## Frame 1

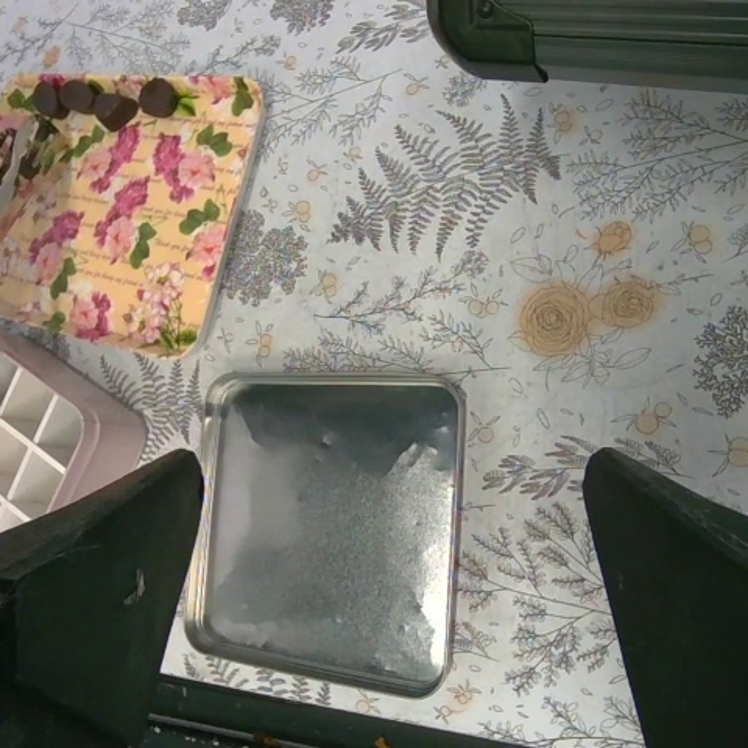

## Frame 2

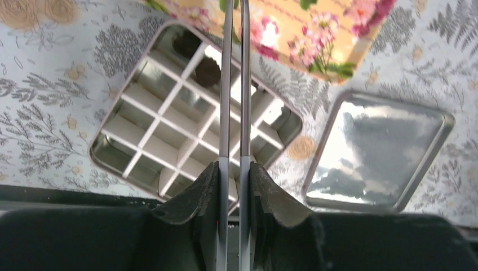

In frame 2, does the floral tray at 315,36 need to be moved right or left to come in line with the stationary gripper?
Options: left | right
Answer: left
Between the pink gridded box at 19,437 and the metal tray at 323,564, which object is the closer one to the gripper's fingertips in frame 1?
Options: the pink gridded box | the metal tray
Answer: the metal tray
